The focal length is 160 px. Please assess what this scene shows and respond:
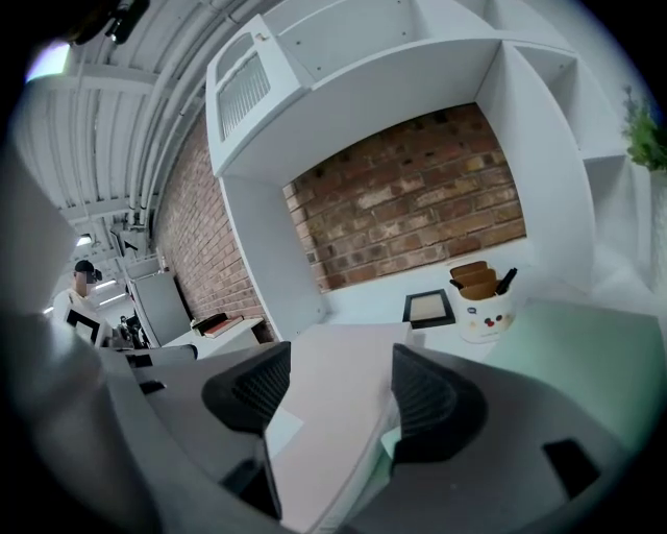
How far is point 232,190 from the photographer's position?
34.1 centimetres

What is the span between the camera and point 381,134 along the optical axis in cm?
41.2

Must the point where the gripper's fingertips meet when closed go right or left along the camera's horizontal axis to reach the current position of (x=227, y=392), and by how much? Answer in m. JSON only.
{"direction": "left", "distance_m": 0.032}

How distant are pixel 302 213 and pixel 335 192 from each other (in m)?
0.16

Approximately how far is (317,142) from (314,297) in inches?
18.69

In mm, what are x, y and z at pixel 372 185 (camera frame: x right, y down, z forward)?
(114, -274, 475)

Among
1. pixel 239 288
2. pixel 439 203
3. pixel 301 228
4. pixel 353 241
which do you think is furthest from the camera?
pixel 239 288

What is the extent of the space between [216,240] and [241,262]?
298mm

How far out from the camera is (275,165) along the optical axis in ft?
1.25

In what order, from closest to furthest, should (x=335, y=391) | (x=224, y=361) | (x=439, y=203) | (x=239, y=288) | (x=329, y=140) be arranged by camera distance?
(x=224, y=361), (x=335, y=391), (x=329, y=140), (x=439, y=203), (x=239, y=288)

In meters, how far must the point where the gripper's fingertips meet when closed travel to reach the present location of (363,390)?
0.11

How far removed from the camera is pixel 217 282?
101.3cm

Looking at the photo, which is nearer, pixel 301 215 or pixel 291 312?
pixel 291 312

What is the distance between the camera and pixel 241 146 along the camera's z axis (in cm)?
26.0

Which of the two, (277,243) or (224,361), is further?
(277,243)

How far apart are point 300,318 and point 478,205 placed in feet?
2.12

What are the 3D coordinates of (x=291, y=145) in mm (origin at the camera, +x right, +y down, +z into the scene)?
(-116, -307, 325)

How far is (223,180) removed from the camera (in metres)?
0.32

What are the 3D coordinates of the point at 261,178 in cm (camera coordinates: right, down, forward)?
(-23.4, -27.4, 41.5)

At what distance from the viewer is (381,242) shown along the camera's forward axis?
0.52 metres

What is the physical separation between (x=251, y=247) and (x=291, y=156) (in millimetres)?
271

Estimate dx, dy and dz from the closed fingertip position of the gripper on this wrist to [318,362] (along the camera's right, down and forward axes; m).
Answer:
(-0.025, 0.099, 0.126)

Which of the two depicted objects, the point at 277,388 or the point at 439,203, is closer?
the point at 277,388

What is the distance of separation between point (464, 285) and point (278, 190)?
59.8cm

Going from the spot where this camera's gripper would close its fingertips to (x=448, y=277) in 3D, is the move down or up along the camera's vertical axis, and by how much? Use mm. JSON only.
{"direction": "up", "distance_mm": 34}

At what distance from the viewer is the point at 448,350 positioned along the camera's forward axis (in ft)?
0.70

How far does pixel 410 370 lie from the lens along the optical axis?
6.9 cm
